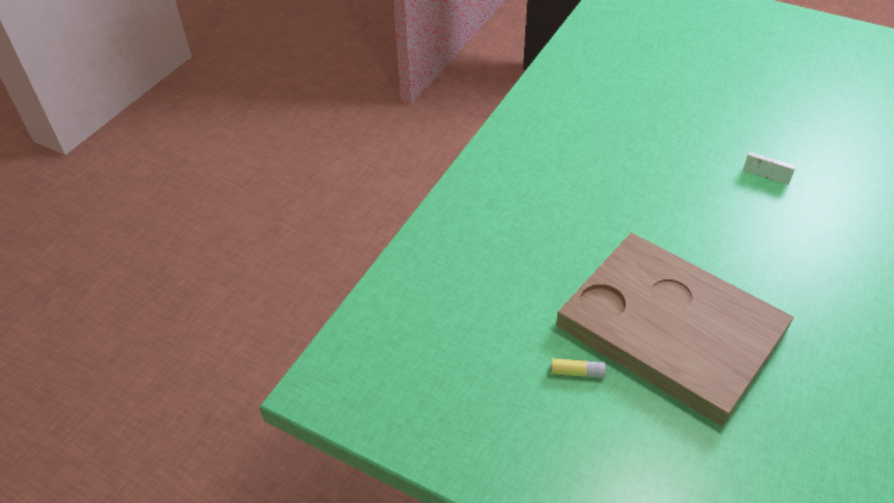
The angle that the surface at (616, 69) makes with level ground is 0°.
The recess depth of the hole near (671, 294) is 3 millimeters.
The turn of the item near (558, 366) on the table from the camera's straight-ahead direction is 83°.
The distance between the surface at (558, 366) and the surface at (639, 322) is 93 millimeters.
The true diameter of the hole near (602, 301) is 45 millimeters.
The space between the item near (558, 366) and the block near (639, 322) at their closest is 14 millimeters.
